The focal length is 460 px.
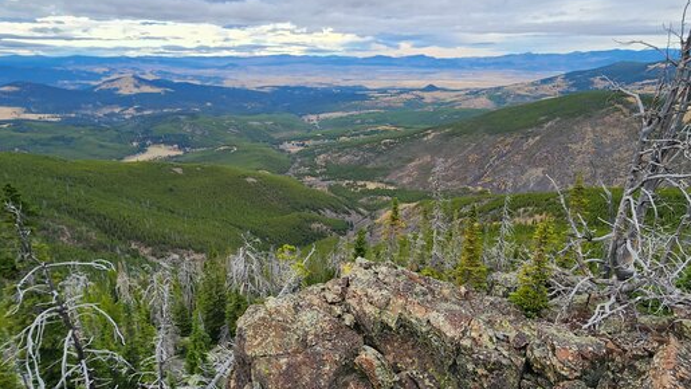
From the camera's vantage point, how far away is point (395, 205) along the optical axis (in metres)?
61.0

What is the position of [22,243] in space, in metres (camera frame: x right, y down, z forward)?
(-11.99, 1.88, 17.18)

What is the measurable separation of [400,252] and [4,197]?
59.4 meters

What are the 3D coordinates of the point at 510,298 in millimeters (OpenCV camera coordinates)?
(8135, 5180, 22105)

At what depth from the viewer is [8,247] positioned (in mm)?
23584

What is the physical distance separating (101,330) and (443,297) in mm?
33755

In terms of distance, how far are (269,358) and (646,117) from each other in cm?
1157

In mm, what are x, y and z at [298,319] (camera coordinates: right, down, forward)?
(-1467, 3999, 14258)

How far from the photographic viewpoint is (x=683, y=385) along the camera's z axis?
840 centimetres

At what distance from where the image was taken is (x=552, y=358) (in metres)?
10.9

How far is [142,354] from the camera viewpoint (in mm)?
33904

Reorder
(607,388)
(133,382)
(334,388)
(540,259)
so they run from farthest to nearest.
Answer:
(133,382) > (540,259) > (334,388) > (607,388)

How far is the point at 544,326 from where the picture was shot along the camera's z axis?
12.2 meters

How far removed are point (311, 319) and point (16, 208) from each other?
36.3 feet

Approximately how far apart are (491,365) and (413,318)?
2541mm

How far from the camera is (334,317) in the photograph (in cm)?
1438

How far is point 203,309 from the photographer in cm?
4637

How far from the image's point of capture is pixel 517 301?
21.6 meters

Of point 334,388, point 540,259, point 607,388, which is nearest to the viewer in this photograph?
point 607,388

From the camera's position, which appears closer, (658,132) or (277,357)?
(658,132)

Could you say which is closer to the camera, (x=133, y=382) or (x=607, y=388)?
(x=607, y=388)

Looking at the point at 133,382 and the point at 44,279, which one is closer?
the point at 44,279

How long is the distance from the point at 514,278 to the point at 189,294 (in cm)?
4315
